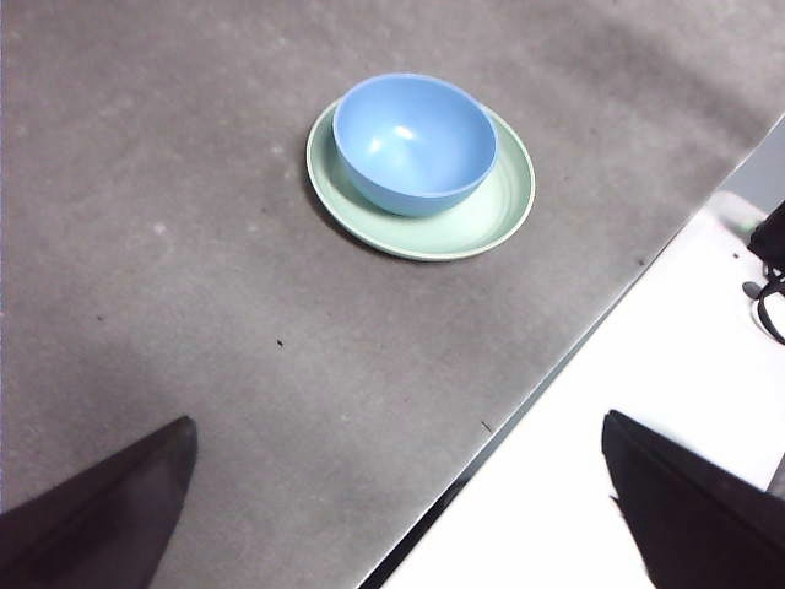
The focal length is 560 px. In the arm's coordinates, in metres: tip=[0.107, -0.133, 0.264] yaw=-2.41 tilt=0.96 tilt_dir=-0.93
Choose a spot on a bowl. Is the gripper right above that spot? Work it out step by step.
Bowl: at (416, 141)
Spot straight below the gripper: (352, 583)
Error right in the image ≈ 0.040 m
Error up in the image ≈ 0.358 m
Image right, in the arm's axes = (cos(yaw), sin(yaw)) = (cos(-2.41), sin(-2.41)) = (-0.744, -0.668)
Image up, in the arm's axes = (-sin(yaw), cos(yaw)) = (0.668, -0.744)
Move = error right × image right + error up × image up = 0.040 × (-0.744, -0.668) + 0.358 × (0.668, -0.744) = (0.209, -0.293) m
Goal = tip + move = (0.107, -0.133) + (0.209, -0.293) = (0.316, -0.426) m
Length of the move = √(0.209² + (-0.293)²) = 0.360 m
Lined up (within 0.02 m)? 0.360 ≥ 0.02, so no
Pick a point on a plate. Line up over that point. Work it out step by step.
Plate: at (496, 209)
Spot straight below the gripper: (352, 583)
Error right in the image ≈ 0.114 m
Error up in the image ≈ 0.299 m
Image right, in the arm's axes = (cos(yaw), sin(yaw)) = (cos(-2.41), sin(-2.41)) = (-0.744, -0.668)
Image up, in the arm's axes = (-sin(yaw), cos(yaw)) = (0.668, -0.744)
Move = error right × image right + error up × image up = 0.114 × (-0.744, -0.668) + 0.299 × (0.668, -0.744) = (0.115, -0.299) m
Goal = tip + move = (0.107, -0.133) + (0.115, -0.299) = (0.222, -0.432) m
Length of the move = √(0.115² + (-0.299)²) = 0.320 m
Lined up before the move (within 0.02 m)? 0.320 ≥ 0.02, so no
